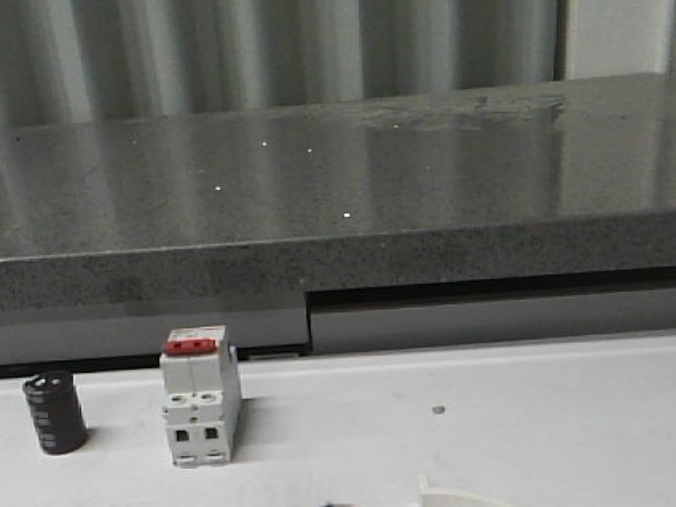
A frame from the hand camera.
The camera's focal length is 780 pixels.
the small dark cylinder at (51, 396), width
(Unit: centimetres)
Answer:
About 2.9 cm
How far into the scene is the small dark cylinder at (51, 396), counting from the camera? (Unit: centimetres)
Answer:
About 48.1 cm
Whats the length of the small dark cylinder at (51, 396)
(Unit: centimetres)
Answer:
About 5.3 cm
